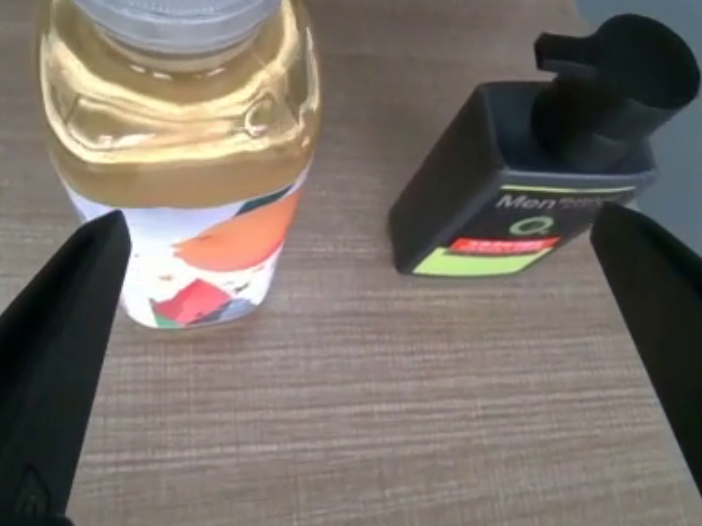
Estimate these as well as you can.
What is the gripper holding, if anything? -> Nothing
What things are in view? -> Clear bottle of golden liquid, black bottle, wood-grain surface, gripper fingers
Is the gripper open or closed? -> Open
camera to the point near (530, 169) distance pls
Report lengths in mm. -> 187 mm
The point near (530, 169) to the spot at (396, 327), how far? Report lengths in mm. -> 107 mm
